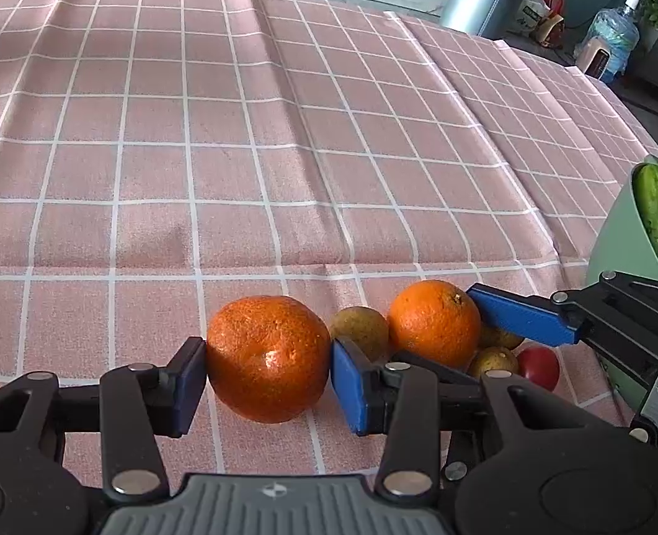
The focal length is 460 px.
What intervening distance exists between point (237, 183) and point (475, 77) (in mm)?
315

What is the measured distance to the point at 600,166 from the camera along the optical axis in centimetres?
41.2

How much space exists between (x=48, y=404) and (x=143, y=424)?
0.065 feet

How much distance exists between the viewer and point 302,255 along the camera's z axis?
226 mm

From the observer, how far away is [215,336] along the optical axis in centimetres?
14.7

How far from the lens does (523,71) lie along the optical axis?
0.497m

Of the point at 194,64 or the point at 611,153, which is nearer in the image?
the point at 194,64

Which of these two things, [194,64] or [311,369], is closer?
[311,369]

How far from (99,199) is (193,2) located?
257 millimetres

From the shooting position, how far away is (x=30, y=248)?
0.583ft

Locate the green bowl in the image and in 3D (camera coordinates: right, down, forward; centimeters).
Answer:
(608, 251), at (16.9, -0.7, 24.1)

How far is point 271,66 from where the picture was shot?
316 mm

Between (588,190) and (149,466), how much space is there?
425mm

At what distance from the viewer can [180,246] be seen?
206 mm

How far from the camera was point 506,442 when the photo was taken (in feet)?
0.230

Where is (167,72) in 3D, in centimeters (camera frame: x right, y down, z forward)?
(-10.9, -13.3, 28.2)

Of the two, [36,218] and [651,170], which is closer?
[36,218]

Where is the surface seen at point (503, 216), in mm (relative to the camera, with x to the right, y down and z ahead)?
(121, -33, 302)
